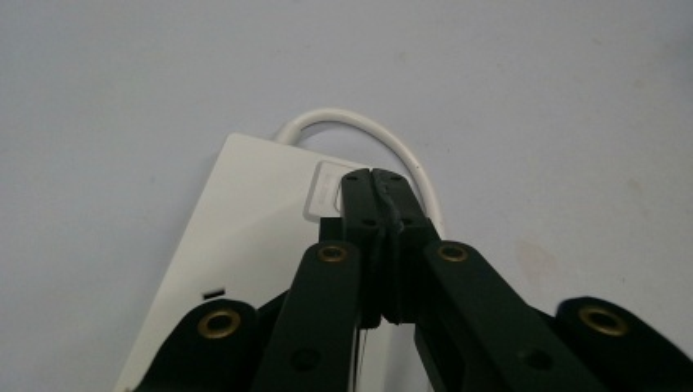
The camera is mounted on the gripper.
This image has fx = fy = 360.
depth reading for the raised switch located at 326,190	151 mm.
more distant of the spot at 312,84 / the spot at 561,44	The spot at 561,44.
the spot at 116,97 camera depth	189 mm.
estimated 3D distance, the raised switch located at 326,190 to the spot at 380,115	76 mm.
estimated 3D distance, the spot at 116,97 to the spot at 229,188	99 mm.
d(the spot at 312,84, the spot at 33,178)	146 mm.
